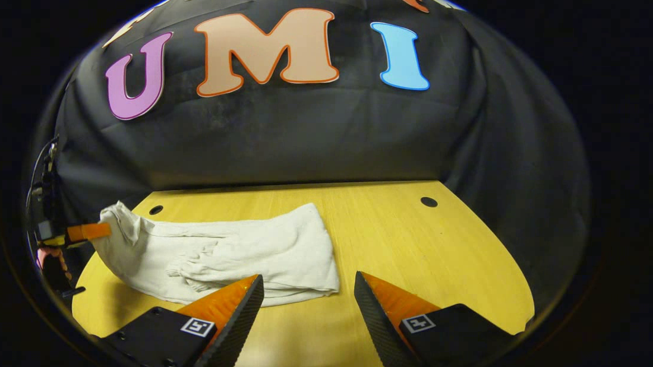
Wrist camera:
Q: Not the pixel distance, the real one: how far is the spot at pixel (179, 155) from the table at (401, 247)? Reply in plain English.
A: Straight line: 676 millimeters.
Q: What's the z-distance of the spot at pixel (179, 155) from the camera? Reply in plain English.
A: Roughly 461 millimeters.
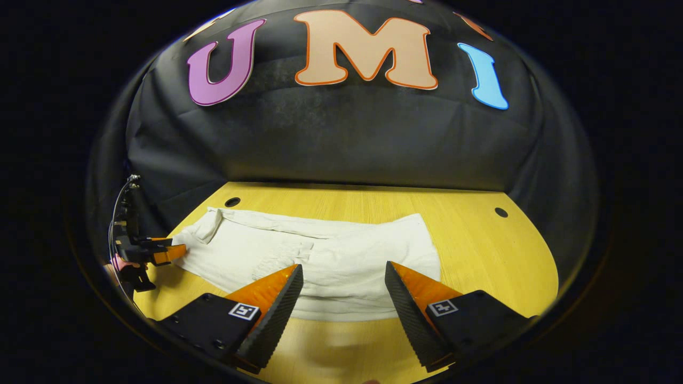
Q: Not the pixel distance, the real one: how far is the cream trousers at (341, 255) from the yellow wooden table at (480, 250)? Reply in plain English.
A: Straight line: 319 millimeters.
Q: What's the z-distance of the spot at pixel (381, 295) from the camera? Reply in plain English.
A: Roughly 208 millimeters.
